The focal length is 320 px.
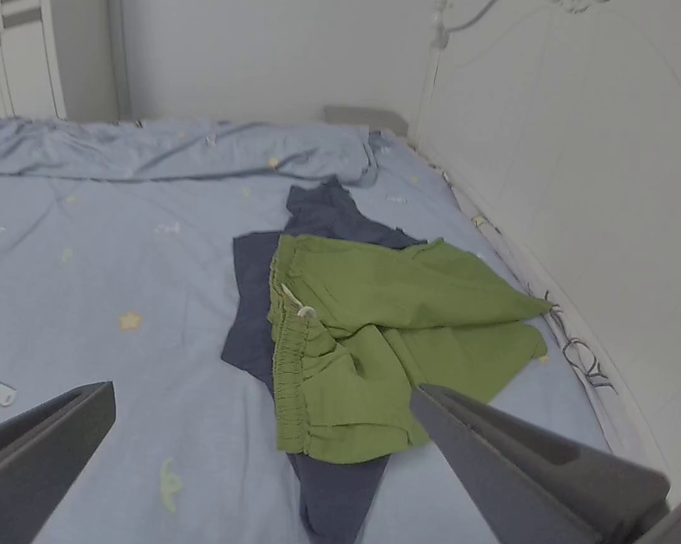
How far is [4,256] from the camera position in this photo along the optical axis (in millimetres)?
395

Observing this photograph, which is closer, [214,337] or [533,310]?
[214,337]

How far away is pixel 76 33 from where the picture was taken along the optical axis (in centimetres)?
89.2

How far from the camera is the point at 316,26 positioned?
1344mm

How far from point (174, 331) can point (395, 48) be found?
170.2 cm

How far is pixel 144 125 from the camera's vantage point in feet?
3.14

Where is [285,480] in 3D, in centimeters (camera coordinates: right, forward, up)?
(-4.4, 29.1, -20.5)

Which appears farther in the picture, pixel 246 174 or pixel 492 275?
pixel 246 174

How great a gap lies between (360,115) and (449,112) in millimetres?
670

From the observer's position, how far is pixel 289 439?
0.923ft

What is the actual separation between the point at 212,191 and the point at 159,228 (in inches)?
7.36

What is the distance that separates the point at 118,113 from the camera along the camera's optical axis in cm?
141.5

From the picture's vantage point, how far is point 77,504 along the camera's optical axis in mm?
207

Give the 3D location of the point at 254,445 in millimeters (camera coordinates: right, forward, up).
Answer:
(-80, 311, -181)

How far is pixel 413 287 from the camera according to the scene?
48.7 cm

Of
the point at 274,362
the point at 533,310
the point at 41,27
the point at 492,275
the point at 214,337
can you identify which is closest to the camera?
the point at 274,362

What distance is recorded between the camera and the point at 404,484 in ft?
1.01

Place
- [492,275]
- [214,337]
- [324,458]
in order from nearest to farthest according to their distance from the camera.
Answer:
[324,458]
[214,337]
[492,275]

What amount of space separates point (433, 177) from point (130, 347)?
882 millimetres

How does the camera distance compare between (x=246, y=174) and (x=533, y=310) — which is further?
(x=246, y=174)

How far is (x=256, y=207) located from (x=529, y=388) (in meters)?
0.59

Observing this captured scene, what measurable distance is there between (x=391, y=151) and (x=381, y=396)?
942mm

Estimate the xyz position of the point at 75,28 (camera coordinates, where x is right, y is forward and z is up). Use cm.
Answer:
(-111.9, 87.4, 107.8)
